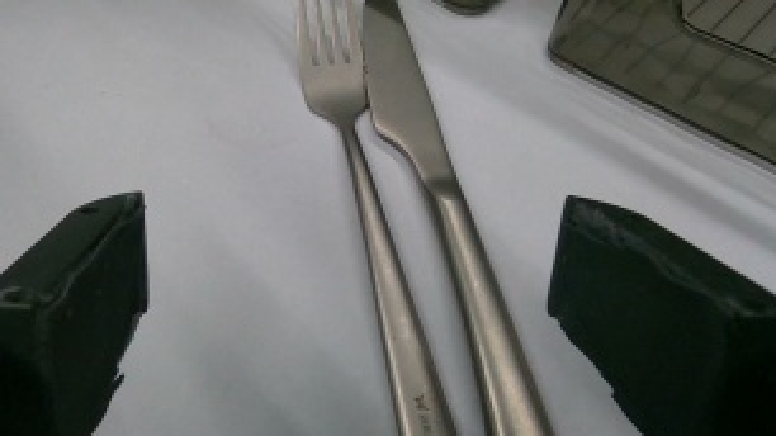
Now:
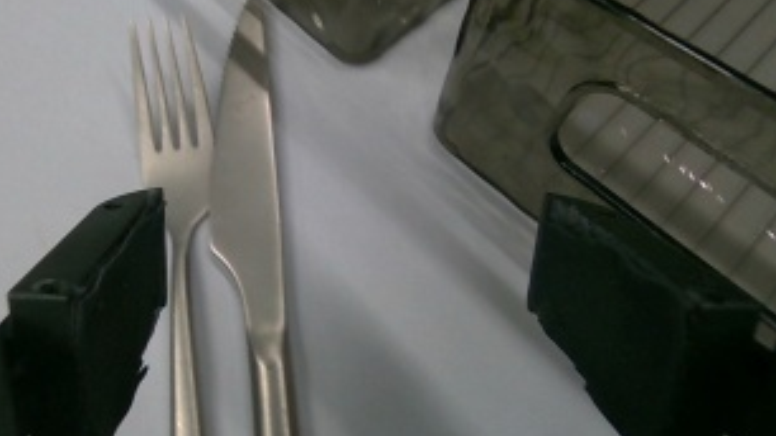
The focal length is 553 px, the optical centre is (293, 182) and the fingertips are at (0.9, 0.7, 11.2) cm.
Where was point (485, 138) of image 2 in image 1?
[602, 49]
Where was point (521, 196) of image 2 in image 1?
[641, 88]
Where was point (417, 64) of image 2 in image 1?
[523, 15]
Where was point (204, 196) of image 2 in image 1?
[360, 95]
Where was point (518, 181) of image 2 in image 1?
[637, 77]
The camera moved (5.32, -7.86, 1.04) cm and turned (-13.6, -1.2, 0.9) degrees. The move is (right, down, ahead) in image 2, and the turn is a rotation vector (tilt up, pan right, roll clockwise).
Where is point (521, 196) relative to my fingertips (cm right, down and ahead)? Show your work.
Match in image 1: (641, 88)
Lens distortion: small
Without the rotation = (641, 88) rotated by (13.6, 1.2, -0.9) degrees = (682, -64)
Shift in y = -64 - 196 = -260 px
Pixels from centre = -64 - 182 = -246 px
Depth = (focal length * move down - pixels from centre * move ahead) / shift = (553 * (-7.86) - (-246) * 1.04) / (-260) = (-4346.58 - (-255.84)) / (-260) = -4090.74 / (-260) = 15.7 cm
Right of the camera = (x - centre x) * depth / focal length = (521 - 293) * 15.7 / 553 = 6.5 cm
Down from the camera = (y - centre y) * depth / focal length = (196 - 182) * 15.7 / 553 = 0.4 cm
From the fingertips = (right, down, depth) - fingertips = (6.5, 0.4, 15.7) - (0.9, 0.7, 11.2) = (5.6, -0.3, 4.5) cm
Is that point where the fingertips would close? no
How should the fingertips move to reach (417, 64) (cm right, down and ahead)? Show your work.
Match in image 1: (523, 15)
Lens distortion: small
Without the rotation = (523, 15) rotated by (13.6, 1.2, -0.9) degrees = (559, -149)
Shift in y = -149 - 64 = -213 px
Pixels from centre = -149 - 182 = -331 px
Depth = (focal length * move down - pixels from centre * move ahead) / shift = (553 * (-7.86) - (-331) * 1.04) / (-213) = (-4346.58 - (-344.24)) / (-213) = -4002.34 / (-213) = 18.8 cm
Right of the camera = (x - centre x) * depth / focal length = (417 - 293) * 18.8 / 553 = 4.2 cm
Down from the camera = (y - centre y) * depth / focal length = (64 - 182) * 18.8 / 553 = -4.0 cm
From the fingertips = (right, down, depth) - fingertips = (4.2, -4.0, 18.8) - (0.9, 0.7, 11.2) = (3.3, -4.7, 7.6) cm
Is that point where the fingertips would close? no
